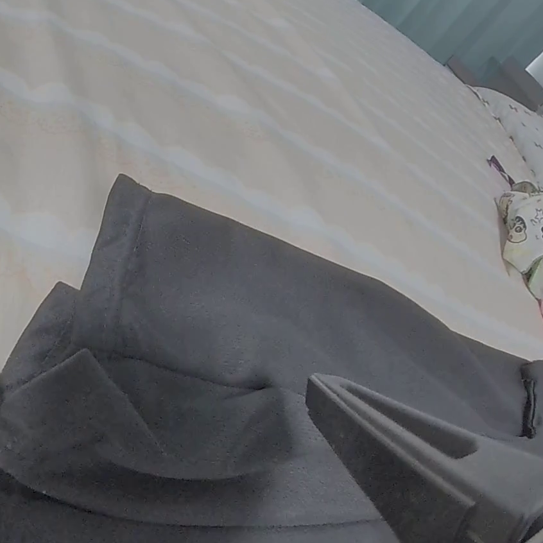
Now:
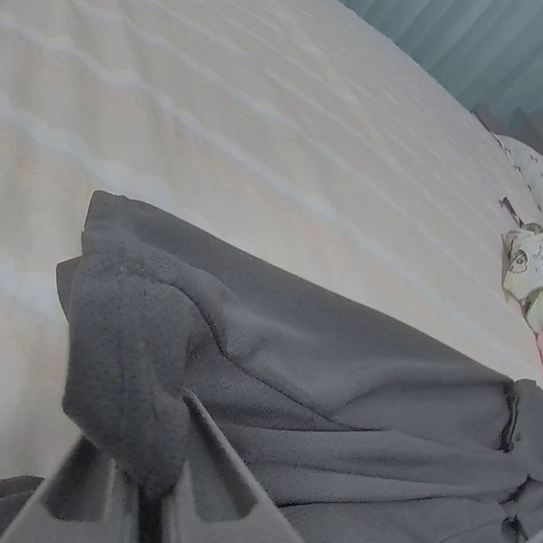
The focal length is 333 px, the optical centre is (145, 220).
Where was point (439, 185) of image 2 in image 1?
[429, 158]
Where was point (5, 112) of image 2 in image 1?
out of view
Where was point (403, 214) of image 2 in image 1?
[397, 203]
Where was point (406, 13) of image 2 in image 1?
out of view
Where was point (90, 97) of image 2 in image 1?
[7, 127]
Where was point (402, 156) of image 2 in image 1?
[387, 131]
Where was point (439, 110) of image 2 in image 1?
[416, 69]
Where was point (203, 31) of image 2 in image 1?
[149, 17]
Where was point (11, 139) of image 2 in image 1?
out of view
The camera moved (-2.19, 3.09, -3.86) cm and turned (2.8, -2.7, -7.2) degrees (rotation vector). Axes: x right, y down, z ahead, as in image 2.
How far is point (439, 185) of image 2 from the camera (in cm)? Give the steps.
Match in image 1: (429, 158)
Lens distortion: too large to triangulate
Depth by eye ≈ 35.5 cm
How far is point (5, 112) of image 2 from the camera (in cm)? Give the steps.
Match in image 1: out of view, so can't triangulate
Depth by eye ≈ 17.4 cm
